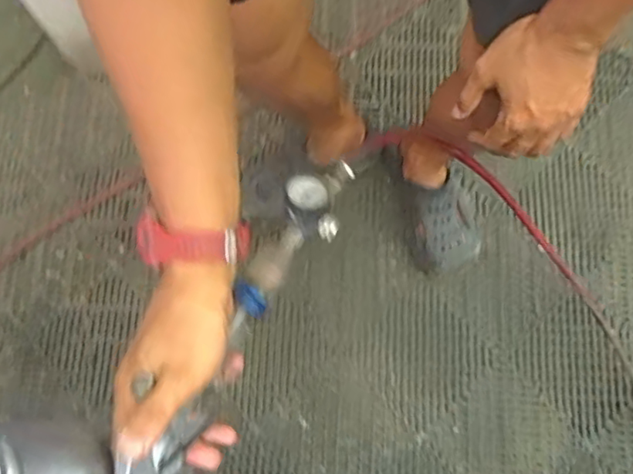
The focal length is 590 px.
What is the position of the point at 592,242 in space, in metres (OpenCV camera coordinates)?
(0.508, 0.014, 1.093)

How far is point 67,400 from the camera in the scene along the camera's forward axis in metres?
1.023

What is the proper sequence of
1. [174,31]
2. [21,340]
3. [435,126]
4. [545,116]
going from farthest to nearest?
[21,340] > [435,126] > [545,116] > [174,31]

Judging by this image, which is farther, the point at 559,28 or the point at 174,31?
the point at 559,28

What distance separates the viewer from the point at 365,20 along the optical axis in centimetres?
125.2

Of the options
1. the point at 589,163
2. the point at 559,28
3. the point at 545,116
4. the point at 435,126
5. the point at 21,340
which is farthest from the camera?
the point at 589,163

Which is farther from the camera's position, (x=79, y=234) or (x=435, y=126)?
(x=79, y=234)

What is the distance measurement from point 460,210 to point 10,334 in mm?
841

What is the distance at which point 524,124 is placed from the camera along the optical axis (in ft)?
1.950

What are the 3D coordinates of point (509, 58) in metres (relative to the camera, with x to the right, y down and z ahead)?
(0.179, -0.164, 0.571)

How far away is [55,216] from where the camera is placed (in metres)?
1.121

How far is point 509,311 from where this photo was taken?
105.3 centimetres

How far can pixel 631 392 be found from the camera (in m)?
0.996

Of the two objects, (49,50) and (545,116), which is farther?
(49,50)

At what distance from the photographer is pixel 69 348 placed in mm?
1038

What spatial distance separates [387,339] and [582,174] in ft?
1.630

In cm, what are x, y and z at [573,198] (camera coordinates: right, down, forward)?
(48.7, -6.9, 113.5)

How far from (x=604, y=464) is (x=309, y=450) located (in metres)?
0.498

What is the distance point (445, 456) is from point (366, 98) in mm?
707

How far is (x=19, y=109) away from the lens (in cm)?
120.0

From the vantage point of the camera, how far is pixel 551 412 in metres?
0.997

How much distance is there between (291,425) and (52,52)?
0.884 m

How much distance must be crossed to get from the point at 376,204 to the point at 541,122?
0.556 meters
